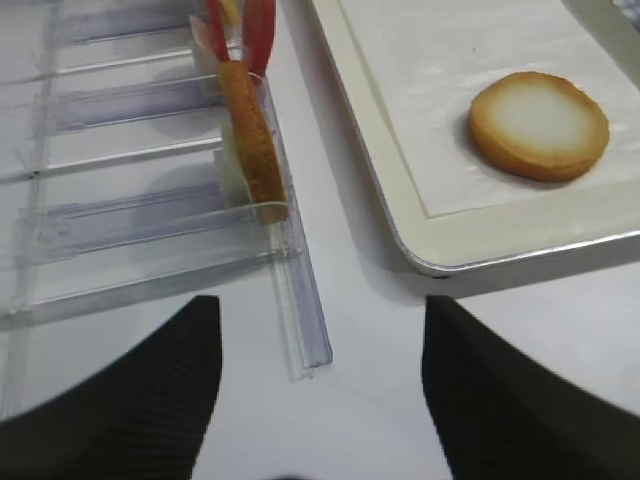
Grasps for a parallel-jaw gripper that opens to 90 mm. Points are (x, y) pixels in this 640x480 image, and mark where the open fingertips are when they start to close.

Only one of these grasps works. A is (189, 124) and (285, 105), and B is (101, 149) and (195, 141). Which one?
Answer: A

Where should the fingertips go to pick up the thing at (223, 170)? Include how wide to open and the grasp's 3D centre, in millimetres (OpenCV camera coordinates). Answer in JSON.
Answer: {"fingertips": [[206, 148], [283, 127]], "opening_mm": 46, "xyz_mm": [-44, -45, 281]}

